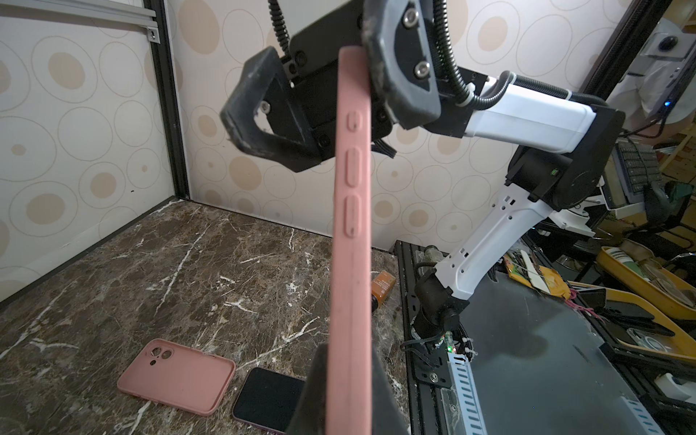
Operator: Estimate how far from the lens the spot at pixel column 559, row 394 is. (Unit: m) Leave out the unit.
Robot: 0.480
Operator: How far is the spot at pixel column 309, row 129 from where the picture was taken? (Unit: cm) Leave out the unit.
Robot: 16.7
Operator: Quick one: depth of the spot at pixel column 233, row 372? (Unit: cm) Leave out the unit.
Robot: 39.8
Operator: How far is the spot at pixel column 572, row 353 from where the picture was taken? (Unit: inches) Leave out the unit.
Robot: 22.3
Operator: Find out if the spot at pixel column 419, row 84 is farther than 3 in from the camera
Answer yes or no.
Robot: yes
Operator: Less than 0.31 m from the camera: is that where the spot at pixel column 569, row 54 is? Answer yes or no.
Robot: no
